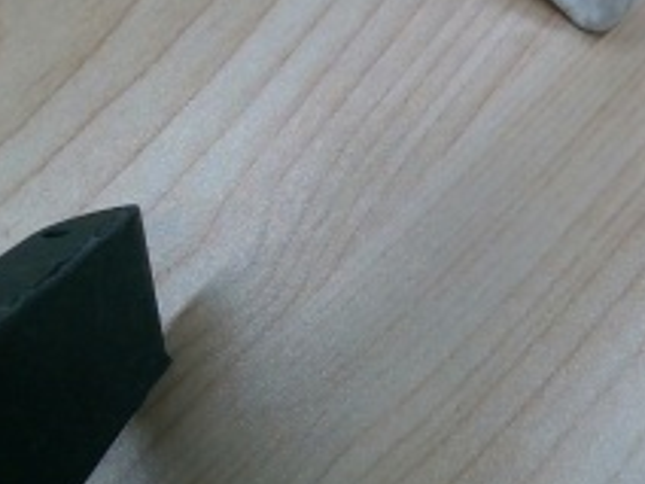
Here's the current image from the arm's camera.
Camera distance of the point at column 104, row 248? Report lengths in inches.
3 in
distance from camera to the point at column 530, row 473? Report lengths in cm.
8 cm
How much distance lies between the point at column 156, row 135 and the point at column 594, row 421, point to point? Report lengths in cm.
8 cm
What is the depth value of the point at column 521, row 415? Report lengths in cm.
9 cm
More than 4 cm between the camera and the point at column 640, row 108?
yes
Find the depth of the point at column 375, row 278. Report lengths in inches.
4 in
